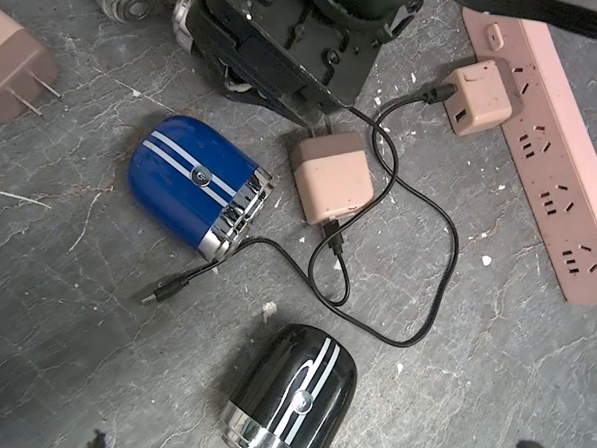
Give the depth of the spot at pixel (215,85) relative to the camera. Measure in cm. About 25.7 centimetres
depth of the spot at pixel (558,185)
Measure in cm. About 28.2 centimetres
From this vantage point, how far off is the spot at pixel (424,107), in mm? About 299 millimetres
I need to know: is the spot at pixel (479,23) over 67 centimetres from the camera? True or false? False
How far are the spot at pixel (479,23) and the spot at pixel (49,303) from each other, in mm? About 335 millimetres
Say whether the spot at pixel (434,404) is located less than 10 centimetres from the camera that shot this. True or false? False
